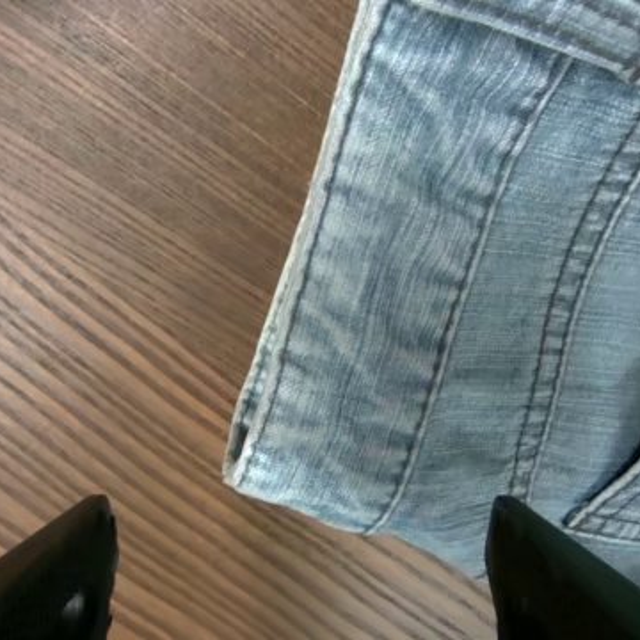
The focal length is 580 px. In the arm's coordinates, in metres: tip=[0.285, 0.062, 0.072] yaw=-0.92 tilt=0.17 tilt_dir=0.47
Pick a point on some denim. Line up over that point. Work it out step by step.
Denim: at (568, 331)
Spot straight below the gripper: (296, 361)
Gap right in the image ~ 0.079 m
Gap up in the image ~ 0.010 m
Image right, in the arm's axes = (cos(yaw), sin(yaw)) = (cos(-0.92), sin(-0.92)) = (0.606, -0.796)
Image up, in the arm's axes = (-sin(yaw), cos(yaw)) = (0.796, 0.606)
Move = gap right * image right + gap up * image up = 0.079 * (0.606, -0.796) + 0.010 * (0.796, 0.606) = (0.056, -0.057) m
Goal = tip + move = (0.285, 0.062) + (0.056, -0.057) = (0.341, 0.005) m
Length of the move = sqrt(0.056**2 + (-0.057)**2) = 0.080 m
Lined up already (within 0.02 m)? 0.080 >= 0.02, so no
